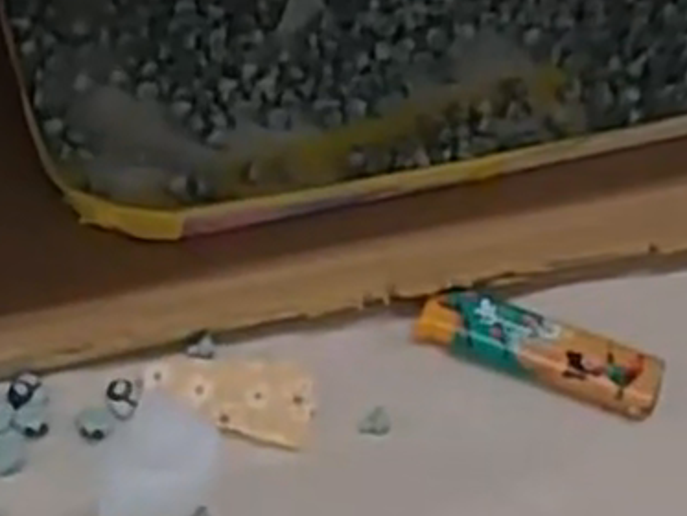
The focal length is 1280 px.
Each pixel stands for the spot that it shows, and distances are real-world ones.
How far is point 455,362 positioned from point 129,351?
0.107 m

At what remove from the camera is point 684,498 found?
41.0cm

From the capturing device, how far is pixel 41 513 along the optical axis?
38.0 centimetres

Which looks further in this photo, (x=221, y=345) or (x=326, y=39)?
(x=326, y=39)

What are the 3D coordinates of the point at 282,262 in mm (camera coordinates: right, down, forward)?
(-20, 2, 427)

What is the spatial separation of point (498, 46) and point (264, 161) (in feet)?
0.355

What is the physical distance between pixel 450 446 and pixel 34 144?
17.4cm

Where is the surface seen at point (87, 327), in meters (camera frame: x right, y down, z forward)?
(-0.083, 0.022, 0.408)

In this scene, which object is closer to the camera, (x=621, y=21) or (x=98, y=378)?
(x=98, y=378)

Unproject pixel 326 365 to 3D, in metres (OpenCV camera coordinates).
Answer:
(-0.006, 0.035, 0.419)

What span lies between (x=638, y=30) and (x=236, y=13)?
15.0 centimetres

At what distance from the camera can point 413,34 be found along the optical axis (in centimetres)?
48.8

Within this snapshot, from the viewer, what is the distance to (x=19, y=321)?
40.4 cm

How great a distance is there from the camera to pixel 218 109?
0.455m

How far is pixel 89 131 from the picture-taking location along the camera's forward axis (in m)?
0.444

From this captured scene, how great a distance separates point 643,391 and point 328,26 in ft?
0.576

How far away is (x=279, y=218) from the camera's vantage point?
43.3 centimetres

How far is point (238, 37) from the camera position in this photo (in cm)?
47.5

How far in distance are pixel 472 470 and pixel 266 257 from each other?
0.318ft

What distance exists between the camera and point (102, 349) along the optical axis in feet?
1.330

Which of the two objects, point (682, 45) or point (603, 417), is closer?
point (603, 417)
